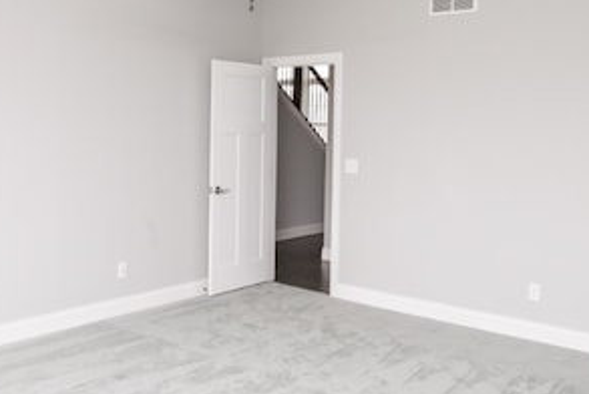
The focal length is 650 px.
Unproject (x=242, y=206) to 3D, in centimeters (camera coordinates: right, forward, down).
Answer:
(-47, 596, 7)

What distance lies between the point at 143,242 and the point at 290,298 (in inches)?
53.0

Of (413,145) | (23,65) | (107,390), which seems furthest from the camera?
(413,145)

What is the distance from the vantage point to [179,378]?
387 centimetres

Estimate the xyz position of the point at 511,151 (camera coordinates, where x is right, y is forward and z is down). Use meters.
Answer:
(1.57, 4.72, -0.34)

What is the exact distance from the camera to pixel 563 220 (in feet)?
14.9

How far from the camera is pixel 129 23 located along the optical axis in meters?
4.99

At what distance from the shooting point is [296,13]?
19.3ft

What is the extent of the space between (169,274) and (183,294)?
0.23 metres

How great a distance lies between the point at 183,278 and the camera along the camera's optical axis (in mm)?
5644

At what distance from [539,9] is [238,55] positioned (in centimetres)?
269

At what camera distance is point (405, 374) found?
400 cm

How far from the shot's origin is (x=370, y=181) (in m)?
5.53

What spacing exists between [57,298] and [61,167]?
93 centimetres

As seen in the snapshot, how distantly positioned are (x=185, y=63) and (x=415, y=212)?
89.6 inches

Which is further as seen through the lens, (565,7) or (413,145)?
(413,145)

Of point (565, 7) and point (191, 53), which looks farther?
point (191, 53)

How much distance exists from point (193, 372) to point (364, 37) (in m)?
3.02

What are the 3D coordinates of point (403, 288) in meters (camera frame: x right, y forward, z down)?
(0.88, 5.40, 0.72)

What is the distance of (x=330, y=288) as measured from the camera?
5.95 meters

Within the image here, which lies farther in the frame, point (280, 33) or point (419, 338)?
point (280, 33)

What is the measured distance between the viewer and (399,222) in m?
5.38

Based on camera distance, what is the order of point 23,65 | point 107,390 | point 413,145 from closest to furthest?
point 107,390, point 23,65, point 413,145
